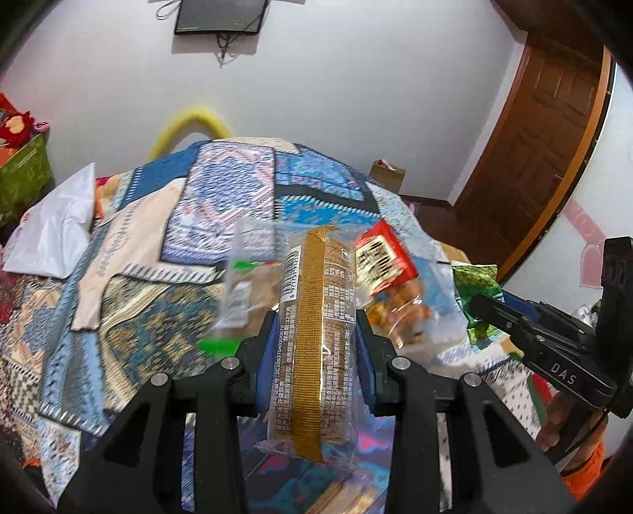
### Are the camera and the red label at pixel (386, 263) separated by more than 600 millimetres?
[a] Yes
[b] No
[b] No

### Which one is deeper in the image, pixel (442, 301) or pixel (345, 74)?
[a] pixel (345, 74)
[b] pixel (442, 301)
[a] pixel (345, 74)

### How far do you reckon pixel (302, 104) is from the red label at pixel (386, 263)?
[a] 2233 millimetres
[b] 1163 millimetres
[b] 1163 millimetres

### Estimate the distance from the camera to pixel (400, 76).
[a] 278 millimetres
[b] 548 millimetres
[c] 1080 millimetres
[d] 2129 millimetres
[c] 1080 millimetres

### does pixel (302, 104) sit further than 460 millimetres away from the lens
[a] Yes
[b] No
[a] Yes

### Depth-wise, which is further back, pixel (350, 155) or pixel (167, 263)?
[a] pixel (167, 263)
[b] pixel (350, 155)
[b] pixel (350, 155)

### Guess how far pixel (507, 216) is from the lens.
[a] 799 millimetres
[b] 2671 millimetres
[c] 1461 millimetres
[c] 1461 millimetres

